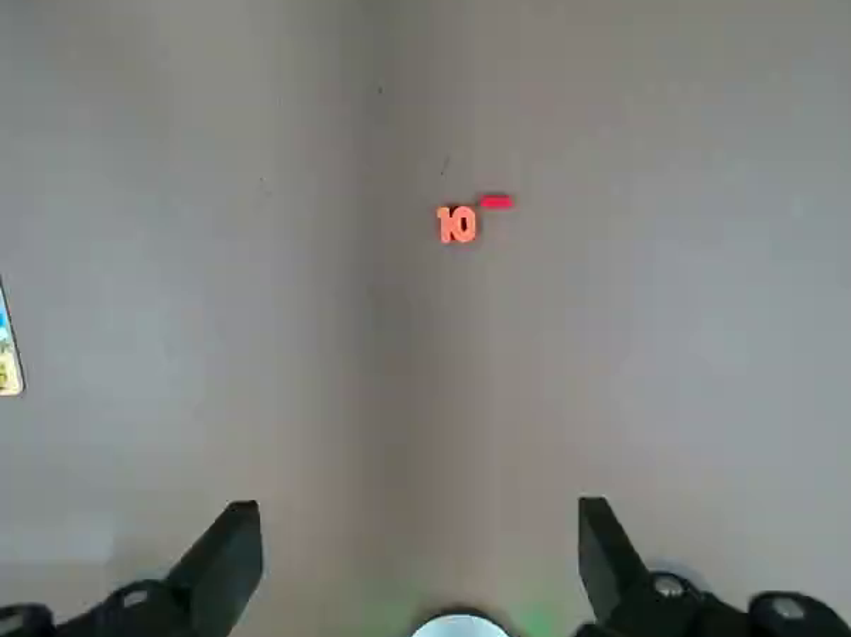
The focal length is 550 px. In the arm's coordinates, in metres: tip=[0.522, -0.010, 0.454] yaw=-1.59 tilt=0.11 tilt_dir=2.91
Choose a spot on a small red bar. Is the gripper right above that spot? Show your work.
Small red bar: at (495, 201)
Spot straight below the gripper: (457, 267)
Error right in the picture ≈ 0.040 m
Error up in the picture ≈ 0.069 m
Picture right, in the arm's axes = (cos(yaw), sin(yaw)) = (cos(-1.59), sin(-1.59)) = (-0.019, -1.000)
Picture up, in the arm's axes = (-sin(yaw), cos(yaw)) = (1.000, -0.019)
Move = error right * picture right + error up * picture up = 0.040 * (-0.019, -1.000) + 0.069 * (1.000, -0.019) = (0.068, -0.041) m
New position = tip + move = (0.522, -0.010) + (0.068, -0.041) = (0.590, -0.051) m
Length of the move = sqrt(0.068^2 + (-0.041)^2) = 0.079 m
Lined up (within 0.02 m)? 0.079 >= 0.02, so no
